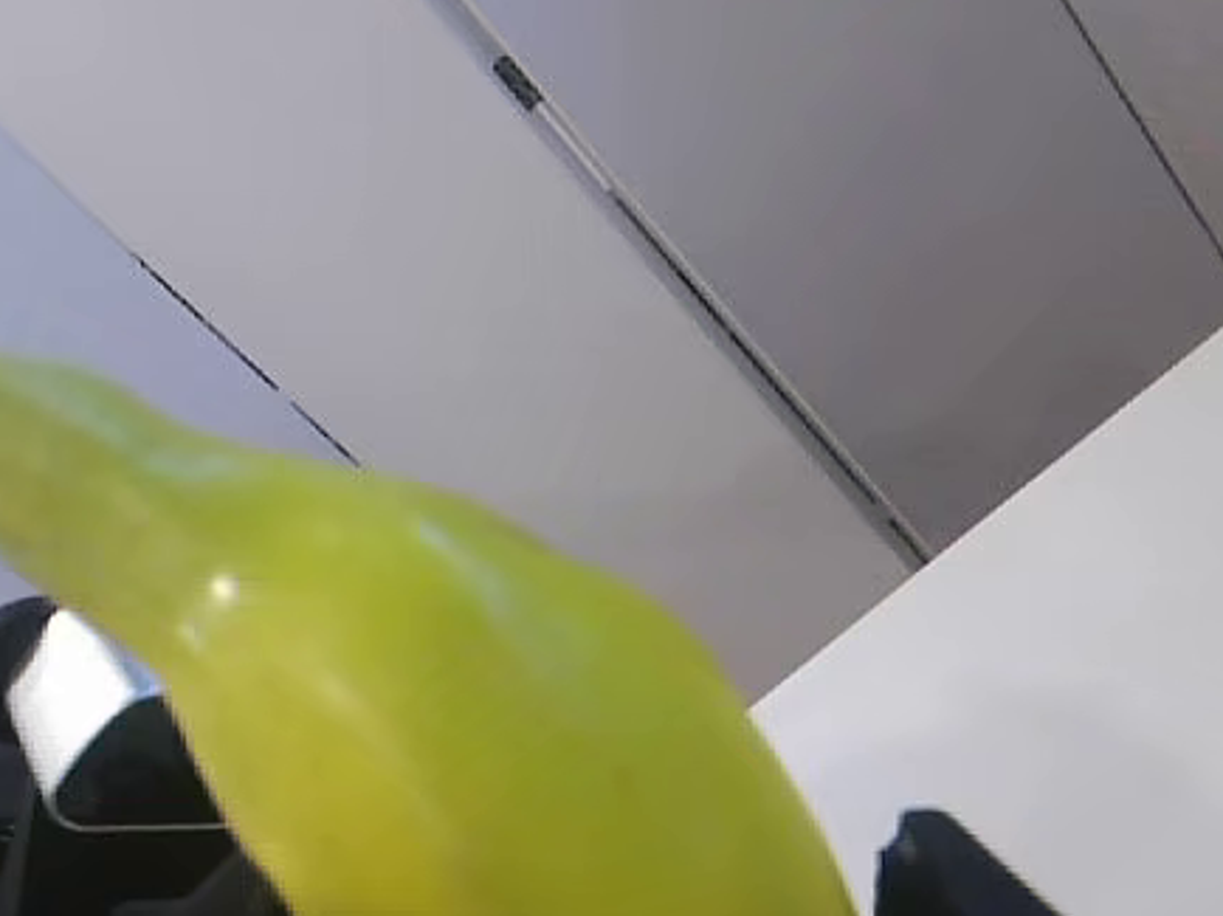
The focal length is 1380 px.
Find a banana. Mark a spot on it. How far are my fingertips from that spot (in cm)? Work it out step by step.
Where the fingertips would meet: at (593, 853), depth: about 12.1 cm
Banana: at (519, 846), depth: about 9.2 cm
Ahead = object depth - fingertip depth = 9.2 - 12.1 = -2.9 cm
Right of the fingertips: about -0.5 cm
Down from the fingertips: about -0.7 cm
Distance = sqrt(ahead^2 + right^2 + down^2) = sqrt((-2.9)^2 + (-0.5)^2 + (-0.7)^2) = 3.0 cm
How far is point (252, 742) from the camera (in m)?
0.097
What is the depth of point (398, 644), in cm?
9.4
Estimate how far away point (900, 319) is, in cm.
131.6
